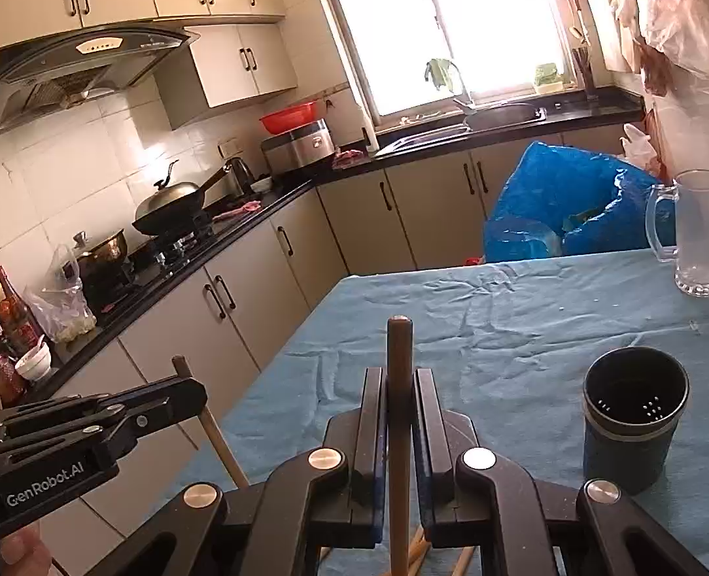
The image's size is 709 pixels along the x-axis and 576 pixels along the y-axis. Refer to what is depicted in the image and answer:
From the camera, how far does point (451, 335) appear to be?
0.52 meters

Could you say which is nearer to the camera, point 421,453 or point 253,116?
point 421,453

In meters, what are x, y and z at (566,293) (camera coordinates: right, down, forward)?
(0.294, 0.010, 0.503)

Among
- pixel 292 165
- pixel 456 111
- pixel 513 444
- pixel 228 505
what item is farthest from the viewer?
pixel 456 111

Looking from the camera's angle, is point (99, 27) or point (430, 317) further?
point (99, 27)

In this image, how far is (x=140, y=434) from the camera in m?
0.14

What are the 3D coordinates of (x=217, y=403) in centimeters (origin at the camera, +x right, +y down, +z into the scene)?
(-45.9, 38.0, 124.2)

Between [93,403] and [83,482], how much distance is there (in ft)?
0.28

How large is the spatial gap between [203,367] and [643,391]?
1.21m

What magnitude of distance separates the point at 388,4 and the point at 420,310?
197.8 centimetres

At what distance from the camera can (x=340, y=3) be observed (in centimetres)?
188.6

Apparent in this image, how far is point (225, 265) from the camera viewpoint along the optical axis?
4.367ft

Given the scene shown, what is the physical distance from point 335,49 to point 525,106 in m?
1.15

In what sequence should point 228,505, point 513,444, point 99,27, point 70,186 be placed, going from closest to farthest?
point 228,505
point 513,444
point 99,27
point 70,186

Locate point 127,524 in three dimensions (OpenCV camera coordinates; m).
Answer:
(-0.671, 0.677, 0.872)

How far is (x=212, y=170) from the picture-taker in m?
1.97

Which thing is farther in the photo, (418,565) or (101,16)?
(101,16)

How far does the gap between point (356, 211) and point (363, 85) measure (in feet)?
2.86

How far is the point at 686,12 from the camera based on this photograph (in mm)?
372

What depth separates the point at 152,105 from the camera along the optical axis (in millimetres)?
1618

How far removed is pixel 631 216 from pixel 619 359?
1.500ft

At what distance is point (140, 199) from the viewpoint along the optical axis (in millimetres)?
1589

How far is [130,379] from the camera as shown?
3.190 feet
